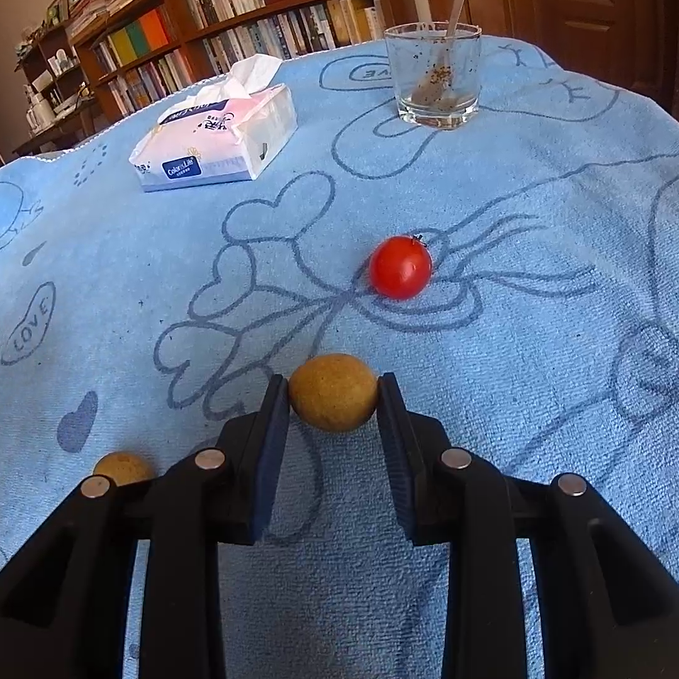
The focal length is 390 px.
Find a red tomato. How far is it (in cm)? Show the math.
Pixel: (400, 267)
Endpoints: (400, 235), (400, 299)
Apparent span = 299 − 235 = 64 px
Real span ≈ 2.7 cm
Distance from the camera = focal length × real span / apparent span = 390 × 2.7 / 64 = 16.5 cm
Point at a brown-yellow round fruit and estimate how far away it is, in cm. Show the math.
Pixel: (334, 392)
Endpoints: (289, 392), (377, 392)
Apparent span = 377 − 289 = 88 px
Real span ≈ 2.7 cm
Distance from the camera = focal length × real span / apparent span = 390 × 2.7 / 88 = 12.0 cm
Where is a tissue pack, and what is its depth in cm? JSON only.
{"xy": [229, 140], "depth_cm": 25.3}
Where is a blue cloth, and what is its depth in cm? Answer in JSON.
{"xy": [617, 318], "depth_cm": 13.1}
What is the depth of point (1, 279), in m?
0.306
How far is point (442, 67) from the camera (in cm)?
23.5
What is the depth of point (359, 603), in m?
0.092
